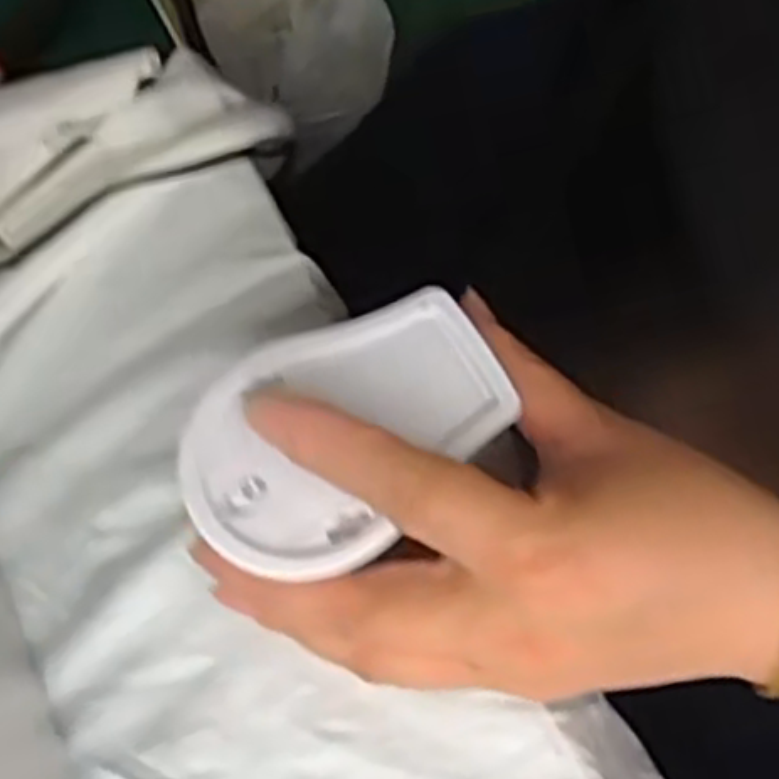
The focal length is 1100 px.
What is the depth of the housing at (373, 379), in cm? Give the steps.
Opposite edges: (190, 520), (502, 365)
True size ≈ 9.4 cm
Apparent size = √((502 − 190)² + (520 − 365)²) = 348 px
Depth = focal length × true size / apparent size = 1100 × 9.4 / 348 = 29.7 cm
